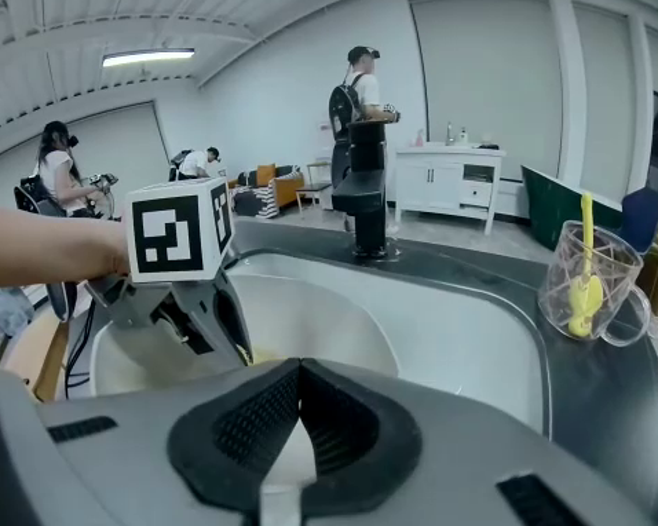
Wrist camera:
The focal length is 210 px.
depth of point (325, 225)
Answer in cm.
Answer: 242.9 cm
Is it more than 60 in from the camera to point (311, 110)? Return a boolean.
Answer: True
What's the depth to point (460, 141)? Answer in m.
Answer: 1.891 m
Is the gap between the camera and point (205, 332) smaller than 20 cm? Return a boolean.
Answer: True
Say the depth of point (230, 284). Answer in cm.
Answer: 22.1 cm
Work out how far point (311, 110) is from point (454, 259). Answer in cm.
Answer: 314.1 cm
